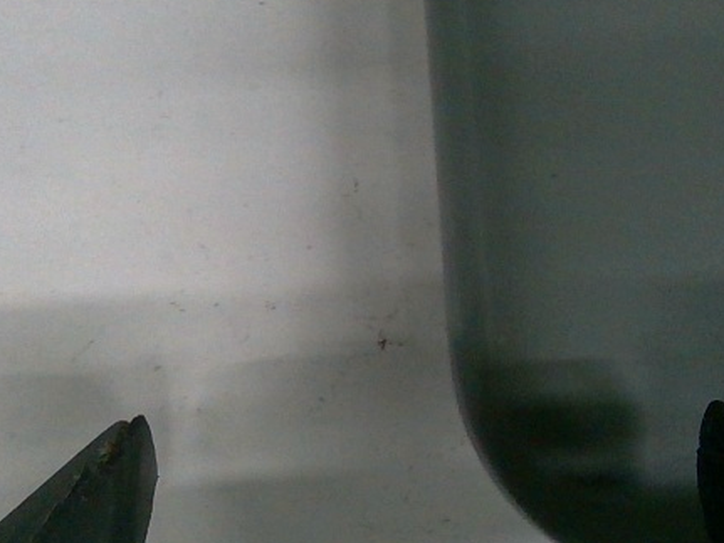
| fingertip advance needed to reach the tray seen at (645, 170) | 40 mm. |
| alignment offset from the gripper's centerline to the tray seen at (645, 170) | 44 mm to the right, 26 mm up. |
